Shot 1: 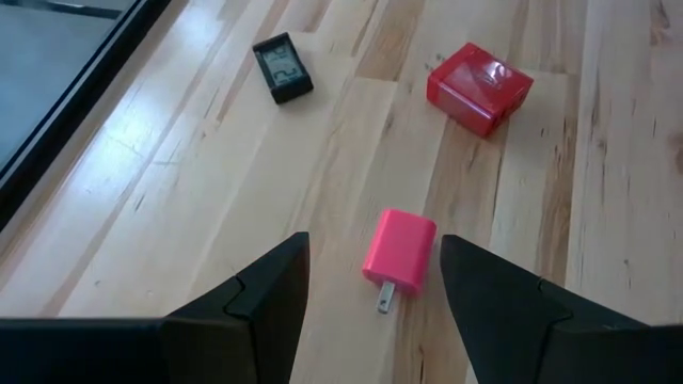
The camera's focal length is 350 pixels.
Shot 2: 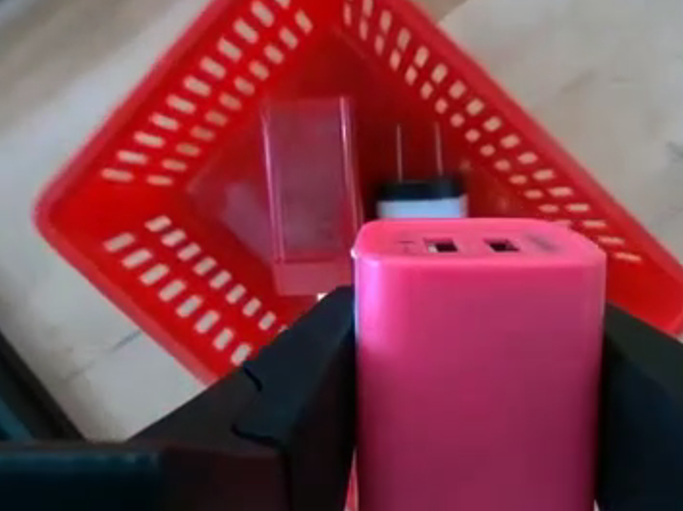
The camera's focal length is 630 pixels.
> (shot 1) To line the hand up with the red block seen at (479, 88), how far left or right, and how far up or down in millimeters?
83 millimeters right, 44 millimeters up
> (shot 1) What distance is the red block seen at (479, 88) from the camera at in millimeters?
about 236 millimeters
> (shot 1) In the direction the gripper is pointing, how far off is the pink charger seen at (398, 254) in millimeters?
about 69 millimeters
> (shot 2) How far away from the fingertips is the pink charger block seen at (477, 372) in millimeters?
about 30 millimeters
